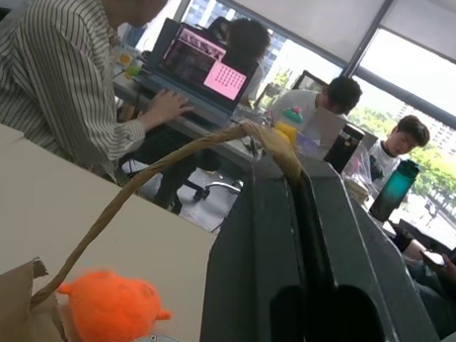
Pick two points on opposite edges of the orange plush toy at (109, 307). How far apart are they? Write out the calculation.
Actual span ≈ 7.9 cm
Edge pixels: (75, 324), (152, 286)
Span in the image = √((152 − 75)² + (324 − 286)²) = 86 px
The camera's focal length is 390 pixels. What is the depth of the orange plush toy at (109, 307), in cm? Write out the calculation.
Depth = focal length × actual span / span in the image = 390 × 7.9 / 86 = 35.8 cm
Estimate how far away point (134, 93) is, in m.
1.30
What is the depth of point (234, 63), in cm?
150.4
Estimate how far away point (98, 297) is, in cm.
35.1
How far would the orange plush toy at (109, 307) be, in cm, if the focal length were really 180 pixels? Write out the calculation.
Depth = focal length × actual span / span in the image = 180 × 7.9 / 86 = 16.5 cm
